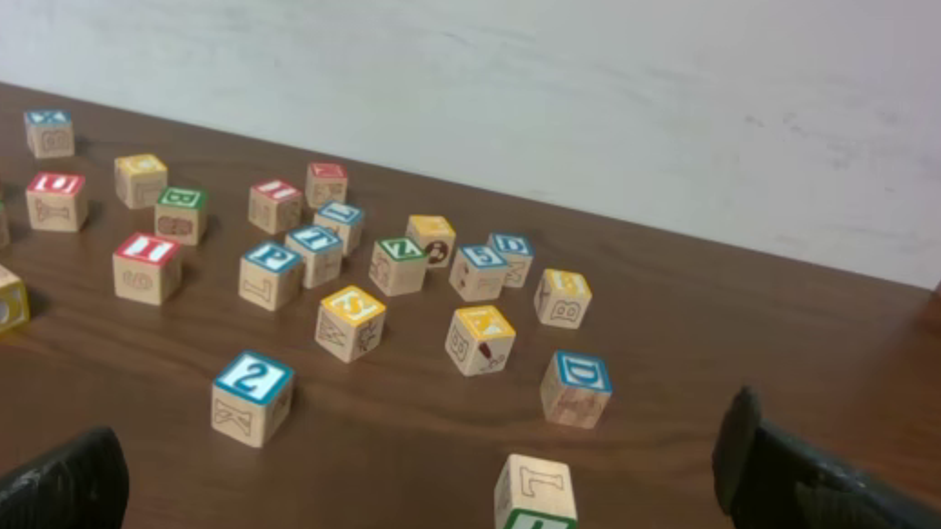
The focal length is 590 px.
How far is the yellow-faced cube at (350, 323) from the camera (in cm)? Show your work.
True size ≈ 4.6 cm
Opposite edges: (320, 303), (379, 343)
Apparent size = √((379 − 320)² + (343 − 303)²) = 71 px
Depth = focal length × true size / apparent size = 590 × 4.6 / 71 = 38.2 cm
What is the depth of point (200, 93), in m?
0.588
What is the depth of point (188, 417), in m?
0.300
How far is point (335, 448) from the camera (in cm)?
30.4
